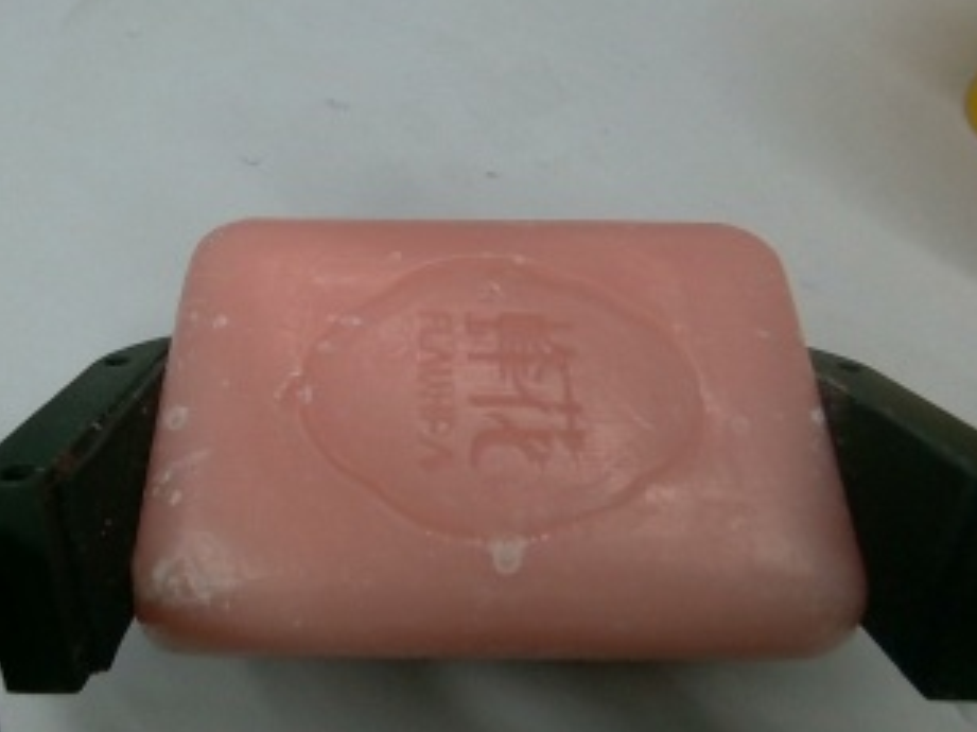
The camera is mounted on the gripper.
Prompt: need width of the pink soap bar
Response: 4.7 cm

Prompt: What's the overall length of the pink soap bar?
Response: 7.1 cm

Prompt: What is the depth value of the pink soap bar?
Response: 7.0 cm

